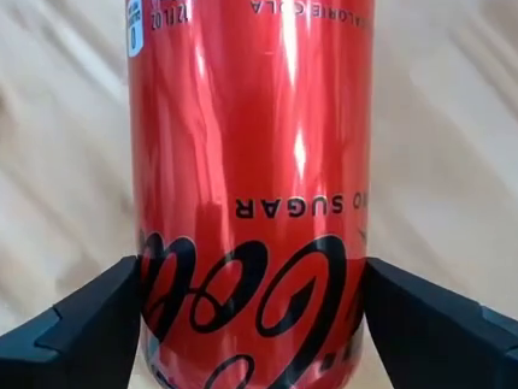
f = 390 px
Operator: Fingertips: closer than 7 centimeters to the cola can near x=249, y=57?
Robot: Yep
